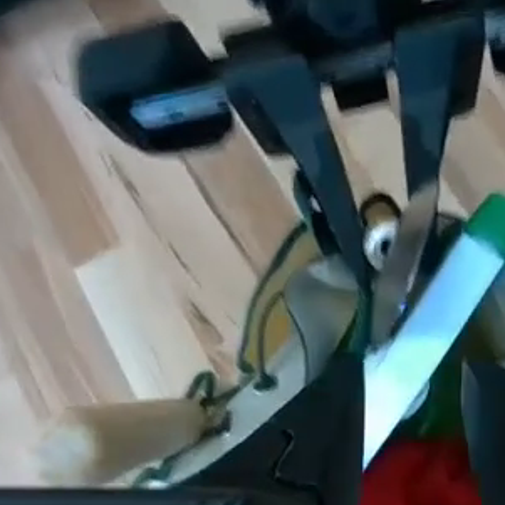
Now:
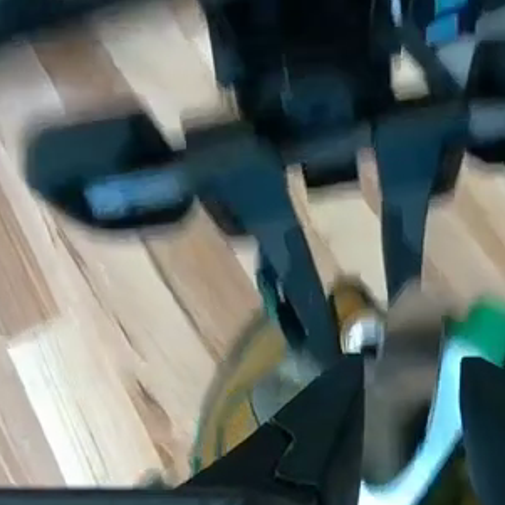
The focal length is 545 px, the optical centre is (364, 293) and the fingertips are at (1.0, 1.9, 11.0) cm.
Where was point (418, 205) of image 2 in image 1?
[437, 112]
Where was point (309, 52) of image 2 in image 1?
out of view
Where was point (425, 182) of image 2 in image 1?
[442, 85]
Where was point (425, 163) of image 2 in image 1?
[441, 65]
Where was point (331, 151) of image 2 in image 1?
[358, 62]
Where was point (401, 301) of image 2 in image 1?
[418, 201]
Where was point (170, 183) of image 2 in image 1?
[209, 100]
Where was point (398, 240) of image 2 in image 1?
[417, 145]
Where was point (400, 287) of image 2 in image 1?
[418, 190]
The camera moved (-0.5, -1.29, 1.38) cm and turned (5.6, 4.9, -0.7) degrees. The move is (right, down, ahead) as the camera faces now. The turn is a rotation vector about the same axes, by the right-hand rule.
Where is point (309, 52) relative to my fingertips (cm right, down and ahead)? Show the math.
Same point in image 1: out of view, so can't triangulate
Depth by eye ~ 17.3 cm
Right of the camera = (x - centre x) * depth / focal length = (309 - 364) * 17.3 / 545 = -1.7 cm
Down from the camera = (y - centre y) * depth / focal length = (52 - 293) * 17.3 / 545 = -7.7 cm
From the fingertips = (right, down, depth) - fingertips = (-1.7, -7.7, 17.3) - (1.0, 1.9, 11.0) = (-2.7, -9.6, 6.3) cm
Between the fingers? no
